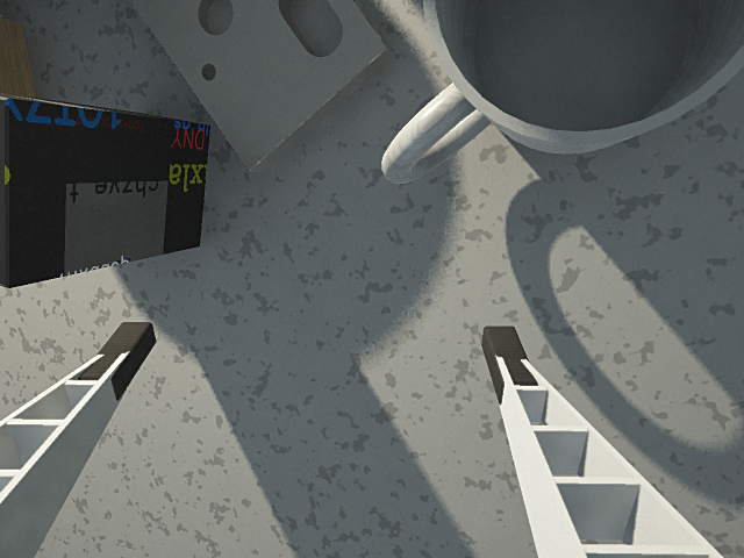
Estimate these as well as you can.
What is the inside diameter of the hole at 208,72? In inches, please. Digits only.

0.3

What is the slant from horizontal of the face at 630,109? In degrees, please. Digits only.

0

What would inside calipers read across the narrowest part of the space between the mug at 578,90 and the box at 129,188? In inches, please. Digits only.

4.0

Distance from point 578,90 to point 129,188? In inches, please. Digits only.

7.0

